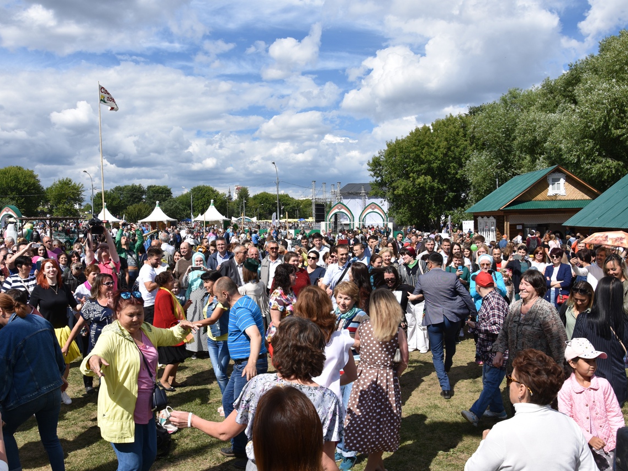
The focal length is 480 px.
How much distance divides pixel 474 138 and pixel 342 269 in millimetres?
44340

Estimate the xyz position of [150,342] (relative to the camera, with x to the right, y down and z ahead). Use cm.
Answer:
(-126, 83, 370)

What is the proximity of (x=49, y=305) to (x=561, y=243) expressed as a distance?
19185 millimetres

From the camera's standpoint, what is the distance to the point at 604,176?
1036 inches

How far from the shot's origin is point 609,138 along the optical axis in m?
25.1

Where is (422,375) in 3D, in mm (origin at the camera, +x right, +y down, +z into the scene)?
(1637, 2104, 7278)

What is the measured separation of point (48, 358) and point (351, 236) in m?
22.2

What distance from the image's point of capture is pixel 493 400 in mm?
5541

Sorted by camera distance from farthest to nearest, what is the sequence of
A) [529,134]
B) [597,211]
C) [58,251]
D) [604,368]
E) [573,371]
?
[529,134] > [597,211] > [58,251] > [604,368] > [573,371]

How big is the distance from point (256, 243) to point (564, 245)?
12411 millimetres

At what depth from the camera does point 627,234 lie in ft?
28.4

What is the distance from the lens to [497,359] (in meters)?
4.78

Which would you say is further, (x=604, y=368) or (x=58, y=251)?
(x=58, y=251)

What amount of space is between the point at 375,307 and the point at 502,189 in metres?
31.3

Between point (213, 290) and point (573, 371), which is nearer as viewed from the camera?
point (573, 371)

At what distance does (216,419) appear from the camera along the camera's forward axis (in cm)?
566

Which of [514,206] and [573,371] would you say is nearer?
[573,371]

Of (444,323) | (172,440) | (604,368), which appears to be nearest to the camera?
(604,368)

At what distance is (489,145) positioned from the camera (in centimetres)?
3946

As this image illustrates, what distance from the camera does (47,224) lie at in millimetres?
30142

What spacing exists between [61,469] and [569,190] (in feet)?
103

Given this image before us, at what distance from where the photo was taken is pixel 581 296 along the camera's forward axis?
459cm

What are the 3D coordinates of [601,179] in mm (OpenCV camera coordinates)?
(16073, -3153, 27182)
